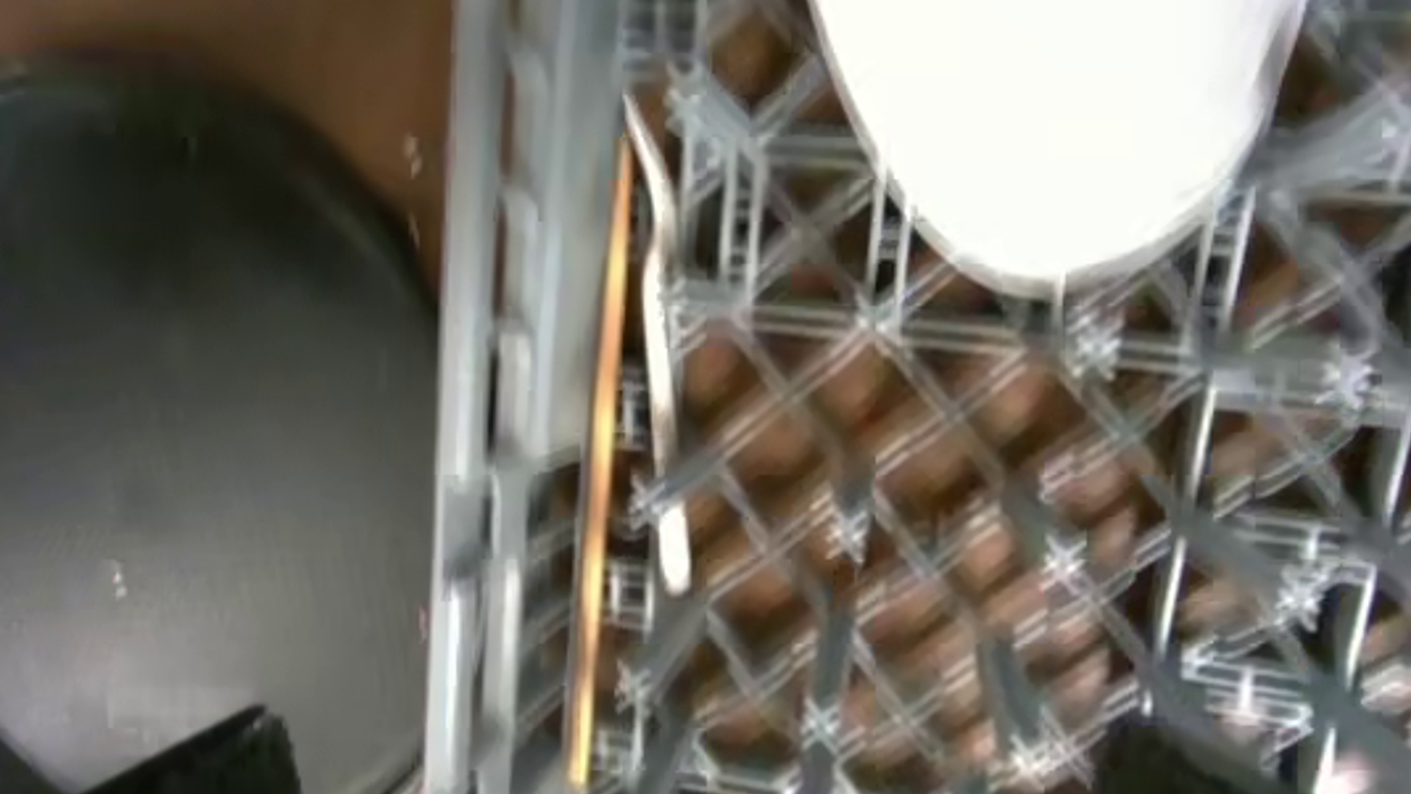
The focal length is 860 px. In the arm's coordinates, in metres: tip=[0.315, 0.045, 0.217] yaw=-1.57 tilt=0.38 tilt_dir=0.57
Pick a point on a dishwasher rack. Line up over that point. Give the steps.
Dishwasher rack: pixel (1177, 549)
Going straight down, the gripper lands at: (832, 473)
Error right in the image: about 0.112 m
Error up in the image: about -0.018 m
Image right, in the arm's axes = (cos(yaw), sin(yaw)) = (cos(-1.57), sin(-1.57)) = (0.001, -1.000)
Image up, in the arm's axes = (-sin(yaw), cos(yaw)) = (1.000, 0.001)
Move = error right * image right + error up * image up = 0.112 * (0.001, -1.000) + (-0.018) * (1.000, 0.001) = (-0.018, -0.112) m
Target = tip + move = (0.315, 0.045) + (-0.018, -0.112) = (0.297, -0.067) m
Length of the move = sqrt((-0.018)^2 + (-0.112)^2) = 0.113 m
Lined up already (within 0.02 m)? 0.113 >= 0.02, so no
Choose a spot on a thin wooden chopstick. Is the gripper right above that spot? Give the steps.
Thin wooden chopstick: pixel (605, 412)
Going straight down, the gripper lands at: (832, 473)
Error right in the image: about -0.079 m
Error up in the image: about 0.022 m
Image right, in the arm's axes = (cos(yaw), sin(yaw)) = (cos(-1.57), sin(-1.57)) = (0.001, -1.000)
Image up, in the arm's axes = (-sin(yaw), cos(yaw)) = (1.000, 0.001)
Move = error right * image right + error up * image up = -0.079 * (0.001, -1.000) + 0.022 * (1.000, 0.001) = (0.022, 0.079) m
Target = tip + move = (0.315, 0.045) + (0.022, 0.079) = (0.337, 0.124) m
Length of the move = sqrt(0.022^2 + 0.079^2) = 0.082 m
Lined up (within 0.02 m)? 0.082 >= 0.02, so no
